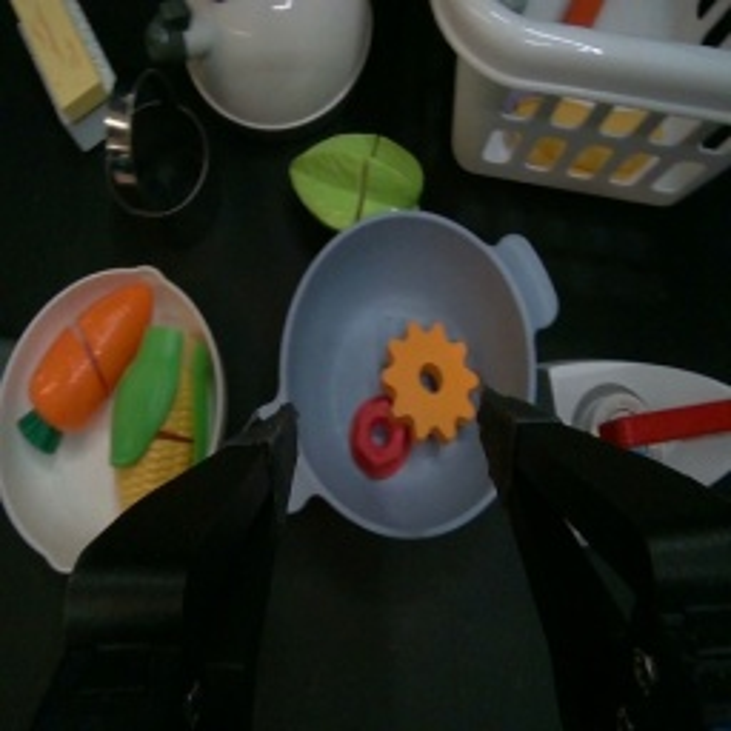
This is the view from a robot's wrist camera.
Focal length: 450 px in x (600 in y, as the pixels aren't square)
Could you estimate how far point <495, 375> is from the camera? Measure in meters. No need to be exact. 0.22 m
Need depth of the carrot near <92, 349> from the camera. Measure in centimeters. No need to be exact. 24 cm
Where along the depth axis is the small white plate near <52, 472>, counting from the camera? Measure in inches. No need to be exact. 10 in
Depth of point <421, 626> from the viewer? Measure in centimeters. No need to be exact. 24 cm
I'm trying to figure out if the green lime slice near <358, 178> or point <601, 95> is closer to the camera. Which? Point <601, 95>
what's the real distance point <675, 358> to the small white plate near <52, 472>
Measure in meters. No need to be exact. 0.36 m
